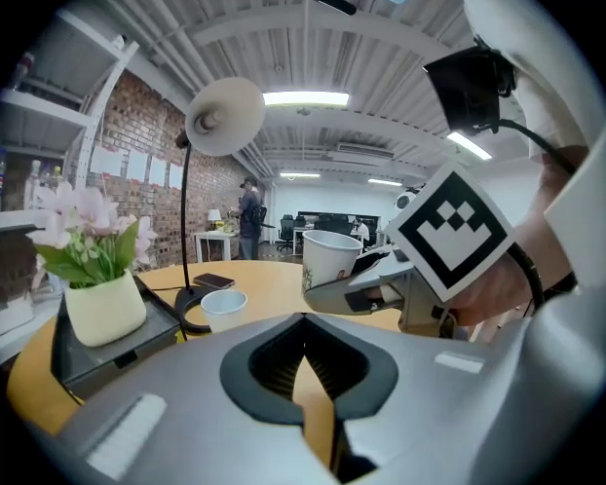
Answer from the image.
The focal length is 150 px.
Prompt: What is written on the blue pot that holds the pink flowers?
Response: The pot holding the pink flowers is pale cream or yellow, not blue, and no writing is visible on it.

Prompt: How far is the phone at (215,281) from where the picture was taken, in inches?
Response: 17.0 inches

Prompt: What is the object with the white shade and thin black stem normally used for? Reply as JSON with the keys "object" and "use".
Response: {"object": "lamp", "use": "giving light"}

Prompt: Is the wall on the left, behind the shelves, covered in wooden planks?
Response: No, the wall on the left is made of brick.

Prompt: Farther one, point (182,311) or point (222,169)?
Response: Point (222,169)

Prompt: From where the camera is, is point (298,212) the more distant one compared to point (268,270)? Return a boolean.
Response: True

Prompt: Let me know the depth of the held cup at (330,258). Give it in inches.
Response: 5.9 inches

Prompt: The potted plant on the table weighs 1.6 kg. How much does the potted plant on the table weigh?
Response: The potted plant weighs 1.6 kg.

